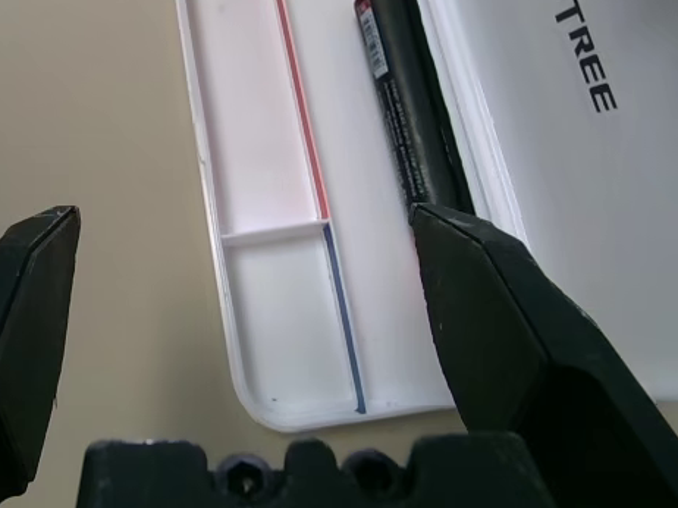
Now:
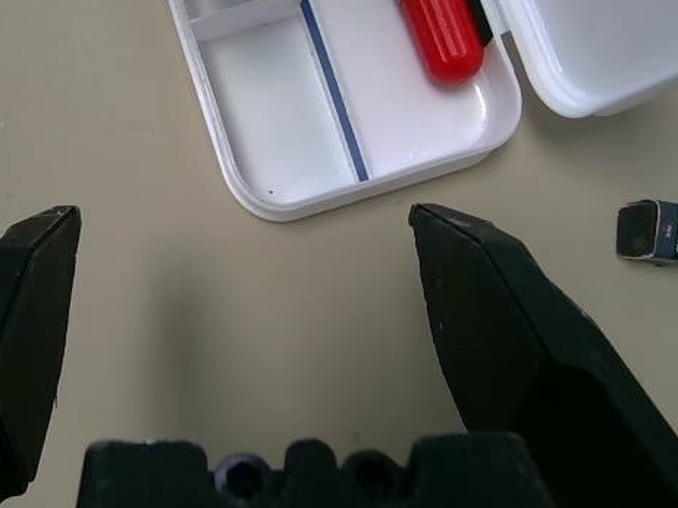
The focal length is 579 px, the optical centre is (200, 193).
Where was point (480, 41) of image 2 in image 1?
hidden
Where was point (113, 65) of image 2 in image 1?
[147, 254]
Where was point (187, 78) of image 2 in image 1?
[212, 277]
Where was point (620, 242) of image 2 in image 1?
hidden
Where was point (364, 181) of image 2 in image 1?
[362, 413]
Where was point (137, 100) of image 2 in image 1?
[164, 290]
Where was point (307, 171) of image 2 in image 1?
[311, 386]
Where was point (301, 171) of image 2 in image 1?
[305, 385]
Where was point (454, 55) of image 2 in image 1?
hidden
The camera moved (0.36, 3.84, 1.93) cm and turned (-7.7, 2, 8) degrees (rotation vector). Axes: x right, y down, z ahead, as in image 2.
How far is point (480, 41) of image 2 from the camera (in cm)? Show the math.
Same point in image 1: hidden, so can't triangulate
Depth ≈ 16.5 cm
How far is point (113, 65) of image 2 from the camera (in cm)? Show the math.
Same point in image 1: (147, 254)
Lens distortion: small
Without the rotation = (147, 254) rotated by (7.7, -2, -8) degrees = (131, 184)
Parallax in y = 184 - 65 = 119 px
Pixels from centre = 184 - 193 = -9 px
Depth = (focal length × move down - pixels from centre × move ahead) / parallax = (579 × 3.84 - (-9) × 1.93) / 119 = (2223.36 - (-17.37)) / 119 = 2240.73 / 119 = 18.8 cm
